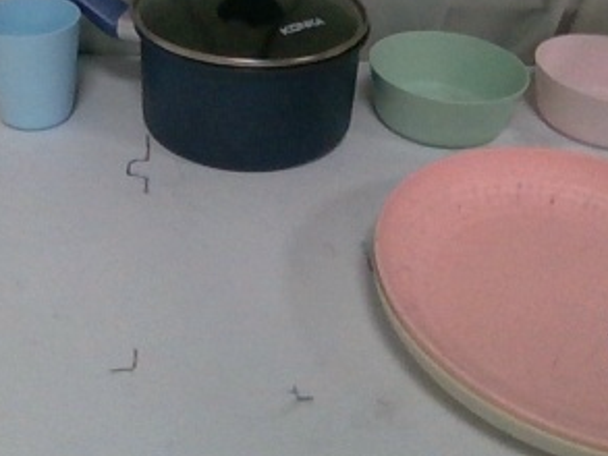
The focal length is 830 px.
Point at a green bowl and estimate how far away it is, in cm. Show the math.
Location: (445, 69)
Opposite edges: (374, 89), (523, 89)
Apparent size = 523 - 374 = 149 px
True size: about 11.1 cm
Depth = focal length * true size / apparent size = 830 * 11.1 / 149 = 61.8 cm
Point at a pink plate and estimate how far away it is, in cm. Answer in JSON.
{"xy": [509, 249], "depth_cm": 50.1}
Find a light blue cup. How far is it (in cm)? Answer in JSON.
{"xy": [25, 32], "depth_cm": 62.9}
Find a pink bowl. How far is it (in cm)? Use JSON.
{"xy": [606, 104], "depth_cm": 59.8}
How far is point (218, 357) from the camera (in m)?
0.431
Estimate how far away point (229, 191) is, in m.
0.559
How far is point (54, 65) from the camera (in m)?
0.595
